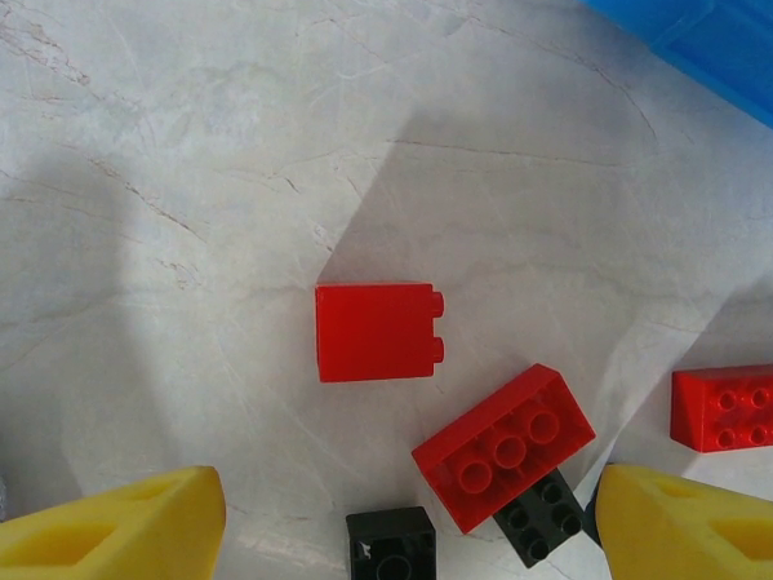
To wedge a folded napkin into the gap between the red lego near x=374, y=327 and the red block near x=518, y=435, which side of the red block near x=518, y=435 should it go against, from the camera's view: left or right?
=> Left
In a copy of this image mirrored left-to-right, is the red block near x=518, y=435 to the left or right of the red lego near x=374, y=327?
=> Left
